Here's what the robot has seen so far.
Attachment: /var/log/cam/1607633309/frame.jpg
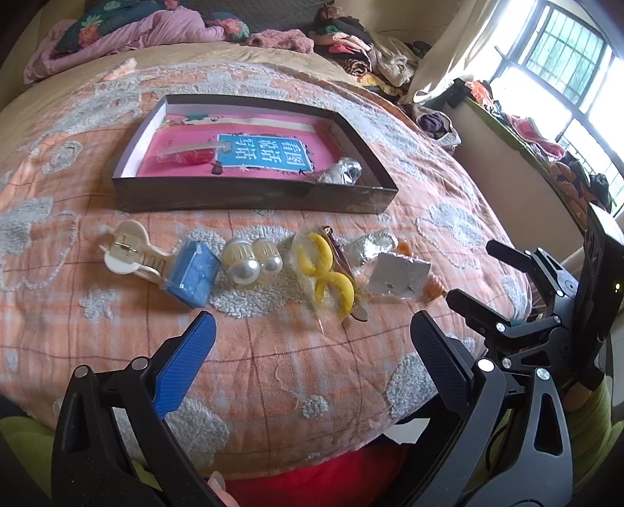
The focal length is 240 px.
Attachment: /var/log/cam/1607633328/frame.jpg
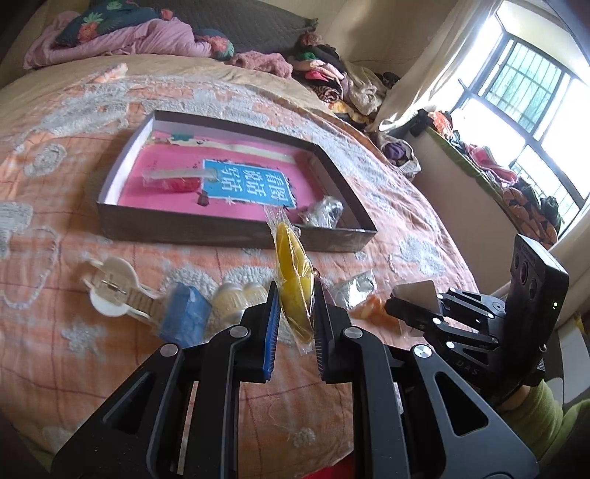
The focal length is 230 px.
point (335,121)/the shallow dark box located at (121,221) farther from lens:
point (335,121)
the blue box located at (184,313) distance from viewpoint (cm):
13
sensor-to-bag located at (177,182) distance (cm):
21
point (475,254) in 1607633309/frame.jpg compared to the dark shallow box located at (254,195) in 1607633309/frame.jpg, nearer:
dark shallow box located at (254,195) in 1607633309/frame.jpg
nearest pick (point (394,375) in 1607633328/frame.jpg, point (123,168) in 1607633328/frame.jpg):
point (394,375) in 1607633328/frame.jpg
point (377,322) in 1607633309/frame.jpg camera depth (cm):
20
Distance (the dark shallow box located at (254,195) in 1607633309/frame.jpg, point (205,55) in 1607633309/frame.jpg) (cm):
90
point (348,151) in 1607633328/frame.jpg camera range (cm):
59
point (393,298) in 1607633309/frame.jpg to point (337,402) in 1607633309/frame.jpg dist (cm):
11
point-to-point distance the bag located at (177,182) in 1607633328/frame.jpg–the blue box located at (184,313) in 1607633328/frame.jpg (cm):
15
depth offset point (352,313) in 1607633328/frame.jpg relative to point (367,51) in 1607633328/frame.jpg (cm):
-148
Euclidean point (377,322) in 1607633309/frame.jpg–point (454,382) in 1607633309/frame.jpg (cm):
14
